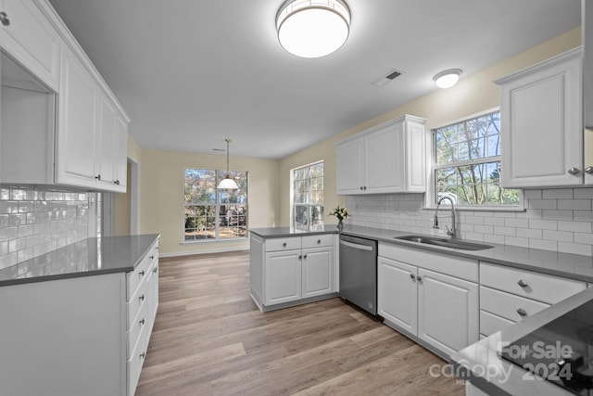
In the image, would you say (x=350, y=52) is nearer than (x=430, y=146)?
Yes

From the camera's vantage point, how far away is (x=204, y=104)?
10.1 feet

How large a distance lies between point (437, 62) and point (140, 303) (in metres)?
3.16

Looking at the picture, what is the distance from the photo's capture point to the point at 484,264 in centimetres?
170

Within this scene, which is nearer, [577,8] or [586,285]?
[586,285]

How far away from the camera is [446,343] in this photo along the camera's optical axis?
6.35 feet

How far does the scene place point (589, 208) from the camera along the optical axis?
67.2 inches

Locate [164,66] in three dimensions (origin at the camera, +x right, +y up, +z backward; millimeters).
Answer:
(-1201, 1197, -2229)

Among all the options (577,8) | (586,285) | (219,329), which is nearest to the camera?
(586,285)

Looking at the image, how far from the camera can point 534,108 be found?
171 cm

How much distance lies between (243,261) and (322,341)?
328 centimetres

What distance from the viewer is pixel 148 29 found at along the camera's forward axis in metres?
1.75

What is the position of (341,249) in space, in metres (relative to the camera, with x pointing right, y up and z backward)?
(0.57, -0.66, -3.13)

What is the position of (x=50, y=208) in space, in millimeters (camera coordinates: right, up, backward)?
(-1968, -82, -1960)

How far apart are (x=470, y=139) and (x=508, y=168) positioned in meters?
0.81

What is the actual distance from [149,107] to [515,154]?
3.85m

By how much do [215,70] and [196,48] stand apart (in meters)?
0.32

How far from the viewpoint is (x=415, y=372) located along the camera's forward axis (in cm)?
184

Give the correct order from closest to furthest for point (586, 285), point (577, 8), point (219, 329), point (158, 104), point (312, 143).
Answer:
point (586, 285), point (577, 8), point (219, 329), point (158, 104), point (312, 143)

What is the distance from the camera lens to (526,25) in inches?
69.1

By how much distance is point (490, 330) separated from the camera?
5.43 feet

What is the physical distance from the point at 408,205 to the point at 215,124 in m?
3.08

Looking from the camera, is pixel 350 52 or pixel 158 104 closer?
pixel 350 52
